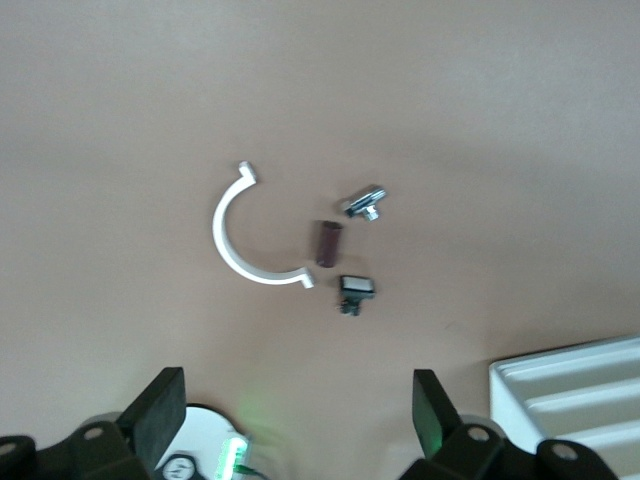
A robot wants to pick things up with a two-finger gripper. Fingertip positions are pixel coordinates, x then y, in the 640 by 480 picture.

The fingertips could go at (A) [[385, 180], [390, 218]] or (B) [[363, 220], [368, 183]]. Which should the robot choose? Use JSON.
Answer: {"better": "B", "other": "slips"}

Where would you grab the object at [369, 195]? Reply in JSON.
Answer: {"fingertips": [[356, 187], [375, 223]]}

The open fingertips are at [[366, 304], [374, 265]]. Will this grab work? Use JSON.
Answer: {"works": true}

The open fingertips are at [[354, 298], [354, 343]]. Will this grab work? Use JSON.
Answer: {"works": false, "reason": "finger_hits_object"}

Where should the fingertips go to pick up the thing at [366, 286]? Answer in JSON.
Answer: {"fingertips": [[327, 288], [383, 289]]}

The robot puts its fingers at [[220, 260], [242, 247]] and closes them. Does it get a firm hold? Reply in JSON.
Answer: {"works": true}

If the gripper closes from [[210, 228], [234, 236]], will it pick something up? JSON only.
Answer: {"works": true}

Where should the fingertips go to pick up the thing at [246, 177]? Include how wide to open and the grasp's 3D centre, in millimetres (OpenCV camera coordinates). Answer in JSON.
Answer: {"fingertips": [[219, 254], [238, 245]], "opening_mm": 32, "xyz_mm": [-135, 9, 555]}

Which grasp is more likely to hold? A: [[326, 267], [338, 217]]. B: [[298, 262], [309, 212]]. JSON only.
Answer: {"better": "A", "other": "misses"}

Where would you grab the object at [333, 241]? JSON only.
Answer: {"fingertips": [[311, 239], [345, 244]]}

